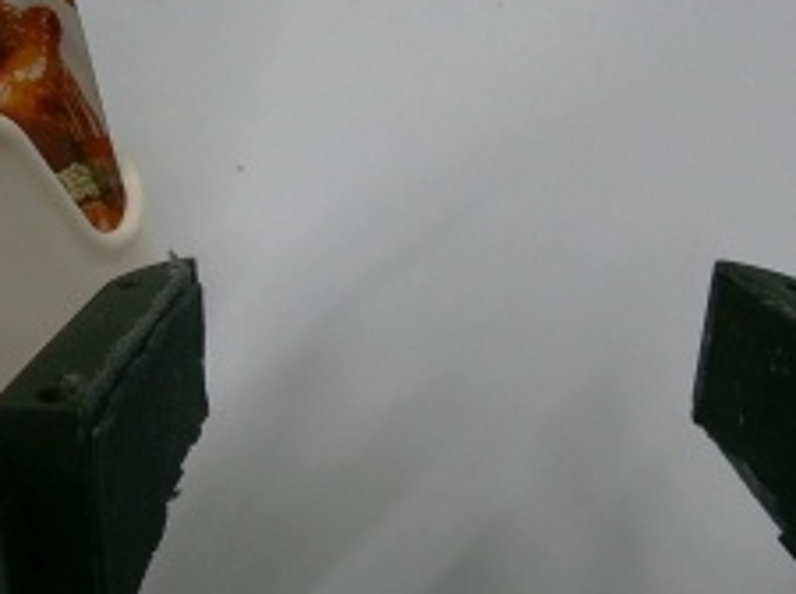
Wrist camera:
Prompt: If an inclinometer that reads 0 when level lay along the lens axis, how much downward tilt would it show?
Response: 54 deg

